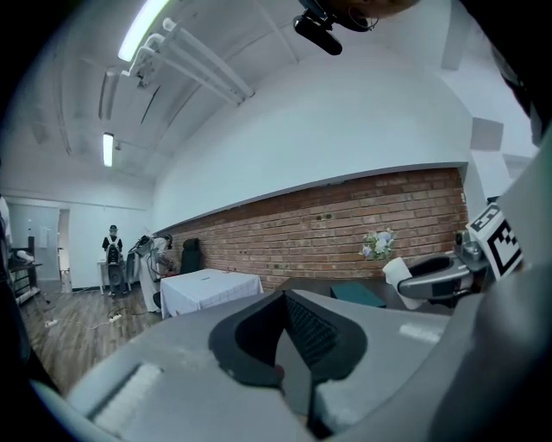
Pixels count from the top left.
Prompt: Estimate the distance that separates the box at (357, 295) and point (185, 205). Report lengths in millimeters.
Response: It comes to 2067 mm.

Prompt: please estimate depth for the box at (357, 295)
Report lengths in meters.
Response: Roughly 0.425 m from the viewpoint.

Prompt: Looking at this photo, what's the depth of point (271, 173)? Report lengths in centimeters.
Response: 93.7 cm.

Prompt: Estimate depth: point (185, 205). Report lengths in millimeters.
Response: 1605 mm from the camera.

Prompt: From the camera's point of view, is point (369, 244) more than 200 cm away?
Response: Nope.

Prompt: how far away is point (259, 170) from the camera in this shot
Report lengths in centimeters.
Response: I'd estimate 99.5 cm.

